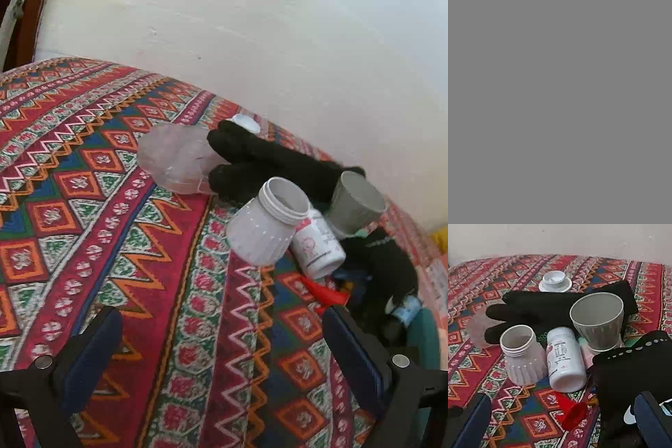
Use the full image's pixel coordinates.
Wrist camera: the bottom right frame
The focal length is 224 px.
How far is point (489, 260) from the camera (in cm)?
64.1
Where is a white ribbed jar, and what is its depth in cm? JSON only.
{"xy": [522, 357], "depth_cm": 26.9}
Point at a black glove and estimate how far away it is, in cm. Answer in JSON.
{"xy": [546, 305], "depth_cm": 31.2}
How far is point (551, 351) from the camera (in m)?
0.281
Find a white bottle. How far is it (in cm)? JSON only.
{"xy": [564, 361], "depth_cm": 26.5}
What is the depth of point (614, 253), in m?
0.594
